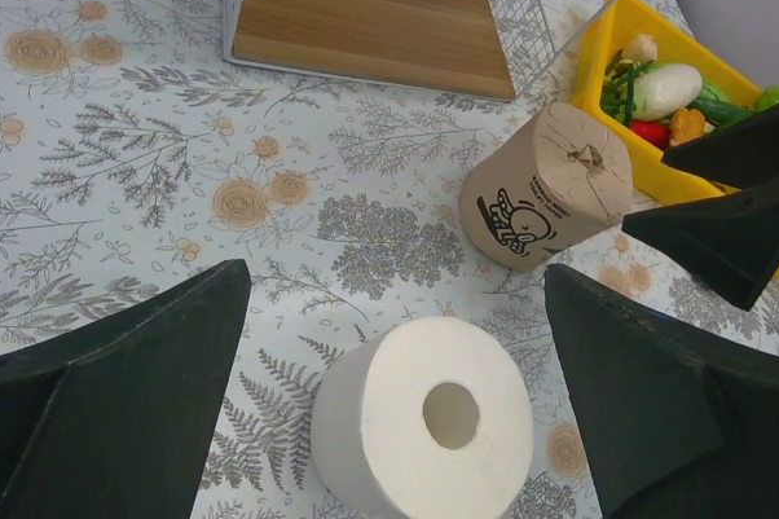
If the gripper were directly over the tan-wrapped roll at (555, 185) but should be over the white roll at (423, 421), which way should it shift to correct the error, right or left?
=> left
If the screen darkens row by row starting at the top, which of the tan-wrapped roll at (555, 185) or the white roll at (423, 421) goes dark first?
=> the tan-wrapped roll
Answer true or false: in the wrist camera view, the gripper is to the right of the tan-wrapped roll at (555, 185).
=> false
